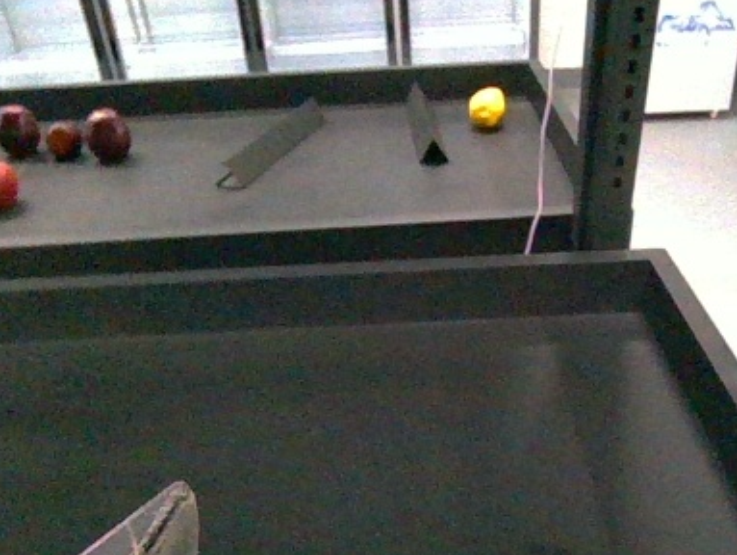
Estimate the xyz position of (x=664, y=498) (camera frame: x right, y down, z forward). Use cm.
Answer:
(24.9, 18.5, 61.2)

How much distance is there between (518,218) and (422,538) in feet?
1.528

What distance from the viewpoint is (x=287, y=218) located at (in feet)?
3.768

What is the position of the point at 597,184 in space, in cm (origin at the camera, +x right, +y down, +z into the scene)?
(25.6, -10.4, 84.6)

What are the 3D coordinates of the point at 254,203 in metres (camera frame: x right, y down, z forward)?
(-0.170, -0.111, 1.205)

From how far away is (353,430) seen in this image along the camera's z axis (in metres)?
0.726

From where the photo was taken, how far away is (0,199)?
123.8 centimetres

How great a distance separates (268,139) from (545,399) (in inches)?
31.93

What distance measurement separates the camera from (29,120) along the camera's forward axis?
1.446 m

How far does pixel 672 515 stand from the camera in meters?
0.594

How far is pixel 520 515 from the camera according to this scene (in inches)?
24.11

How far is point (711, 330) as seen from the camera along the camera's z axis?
731 millimetres

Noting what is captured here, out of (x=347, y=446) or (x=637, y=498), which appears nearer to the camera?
(x=637, y=498)

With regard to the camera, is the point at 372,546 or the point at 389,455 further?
the point at 389,455

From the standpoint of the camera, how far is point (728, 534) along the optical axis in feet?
1.873

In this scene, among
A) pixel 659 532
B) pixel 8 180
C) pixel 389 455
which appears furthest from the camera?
pixel 8 180

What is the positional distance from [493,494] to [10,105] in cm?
134.3

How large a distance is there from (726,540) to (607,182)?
0.416 meters

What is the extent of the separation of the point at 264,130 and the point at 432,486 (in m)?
0.994

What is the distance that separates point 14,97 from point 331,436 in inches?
46.64

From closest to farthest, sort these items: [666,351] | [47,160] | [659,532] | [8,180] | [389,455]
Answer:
1. [659,532]
2. [389,455]
3. [666,351]
4. [8,180]
5. [47,160]

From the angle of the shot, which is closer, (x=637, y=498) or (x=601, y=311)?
(x=637, y=498)

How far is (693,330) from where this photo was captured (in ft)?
2.405
